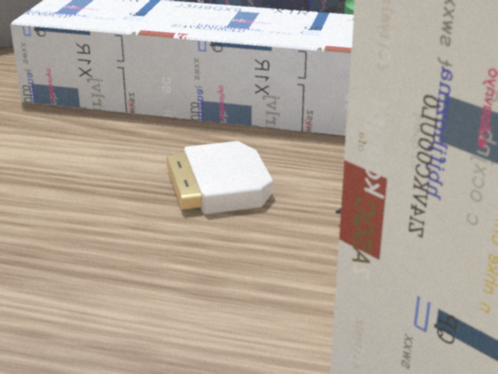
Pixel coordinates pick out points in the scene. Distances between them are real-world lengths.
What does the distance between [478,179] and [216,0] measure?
326 millimetres

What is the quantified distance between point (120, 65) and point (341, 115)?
0.10 metres

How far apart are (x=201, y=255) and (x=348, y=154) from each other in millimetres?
130

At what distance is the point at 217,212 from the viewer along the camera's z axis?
0.31 meters

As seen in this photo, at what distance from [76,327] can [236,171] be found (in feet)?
0.31

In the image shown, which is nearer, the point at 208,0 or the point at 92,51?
the point at 92,51

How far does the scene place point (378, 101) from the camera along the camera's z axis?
0.523 ft

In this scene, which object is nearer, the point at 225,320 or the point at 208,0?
the point at 225,320

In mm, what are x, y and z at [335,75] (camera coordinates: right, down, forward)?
(36, -47, 356)

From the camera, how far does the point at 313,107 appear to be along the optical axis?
1.201 ft

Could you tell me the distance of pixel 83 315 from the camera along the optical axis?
0.862ft

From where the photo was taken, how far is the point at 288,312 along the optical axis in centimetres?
26.4

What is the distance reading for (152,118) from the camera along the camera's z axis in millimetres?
386

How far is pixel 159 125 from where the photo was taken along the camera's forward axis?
1.246 feet

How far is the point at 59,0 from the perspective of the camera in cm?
40.8

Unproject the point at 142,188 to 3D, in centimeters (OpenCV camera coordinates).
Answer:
(-4.1, 0.1, 33.0)
